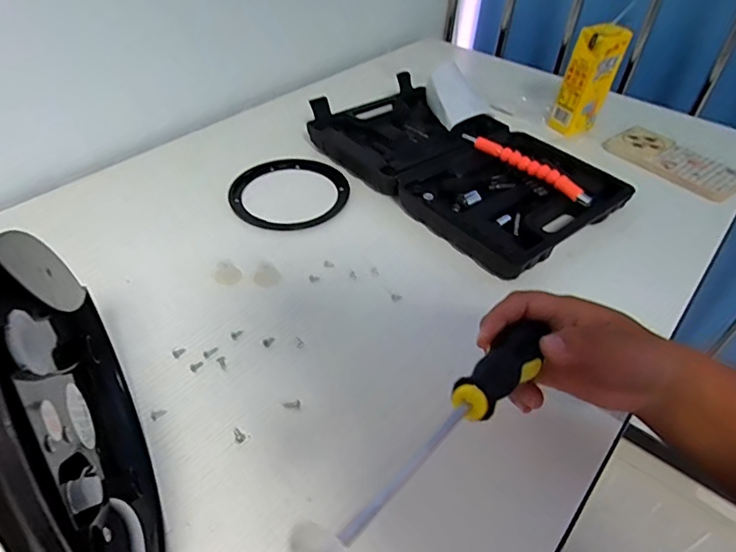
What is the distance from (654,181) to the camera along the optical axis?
63.6 centimetres

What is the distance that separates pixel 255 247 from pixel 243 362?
14.0cm

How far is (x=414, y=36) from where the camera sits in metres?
1.127

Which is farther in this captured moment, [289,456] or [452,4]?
[452,4]

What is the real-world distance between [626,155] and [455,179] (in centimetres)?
26.8

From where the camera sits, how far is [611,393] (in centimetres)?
31.9

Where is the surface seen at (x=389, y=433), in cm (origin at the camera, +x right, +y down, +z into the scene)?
(1.5, 11.1, 35.1)

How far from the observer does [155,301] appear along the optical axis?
44.6 cm

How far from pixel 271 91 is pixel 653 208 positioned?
108.2cm

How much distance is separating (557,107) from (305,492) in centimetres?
62.0

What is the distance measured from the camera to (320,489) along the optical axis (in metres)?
0.322

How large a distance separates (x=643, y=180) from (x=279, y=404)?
559mm

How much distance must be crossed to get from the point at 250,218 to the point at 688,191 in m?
0.539

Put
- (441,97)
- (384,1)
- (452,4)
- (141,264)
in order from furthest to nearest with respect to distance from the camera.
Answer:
(384,1), (452,4), (441,97), (141,264)

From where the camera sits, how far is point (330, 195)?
0.566m

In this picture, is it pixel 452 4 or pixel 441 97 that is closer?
pixel 441 97

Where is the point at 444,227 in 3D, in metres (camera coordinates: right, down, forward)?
(0.077, -0.049, 0.502)

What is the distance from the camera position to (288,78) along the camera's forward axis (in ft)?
4.573

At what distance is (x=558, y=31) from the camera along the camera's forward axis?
976 mm

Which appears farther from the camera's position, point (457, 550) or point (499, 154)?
point (499, 154)

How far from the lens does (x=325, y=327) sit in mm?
422

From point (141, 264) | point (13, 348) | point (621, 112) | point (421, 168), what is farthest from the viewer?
point (621, 112)

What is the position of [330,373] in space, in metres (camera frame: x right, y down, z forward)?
(-0.030, 0.076, 0.387)
